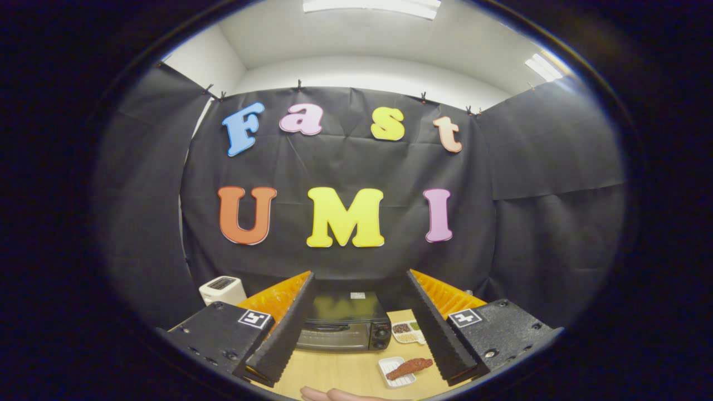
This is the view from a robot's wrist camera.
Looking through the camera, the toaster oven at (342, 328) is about 333 millimeters away.
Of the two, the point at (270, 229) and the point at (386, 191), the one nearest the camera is the point at (270, 229).
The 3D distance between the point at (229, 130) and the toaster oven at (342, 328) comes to 1149 millimeters.
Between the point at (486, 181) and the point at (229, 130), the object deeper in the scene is the point at (486, 181).
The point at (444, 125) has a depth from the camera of 950 millimeters.
